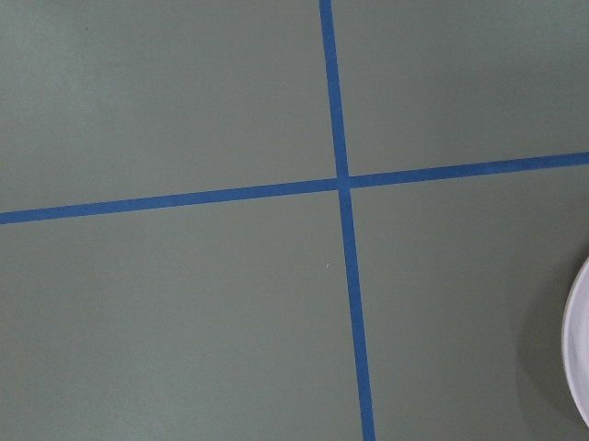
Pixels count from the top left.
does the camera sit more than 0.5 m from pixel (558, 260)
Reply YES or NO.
NO
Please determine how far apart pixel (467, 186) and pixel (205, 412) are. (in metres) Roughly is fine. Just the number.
0.29
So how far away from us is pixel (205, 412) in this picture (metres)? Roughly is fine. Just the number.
0.36
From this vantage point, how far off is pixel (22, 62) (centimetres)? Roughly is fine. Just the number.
37
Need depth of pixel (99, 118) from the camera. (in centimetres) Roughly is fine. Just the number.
37
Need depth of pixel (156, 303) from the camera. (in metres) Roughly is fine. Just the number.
0.36
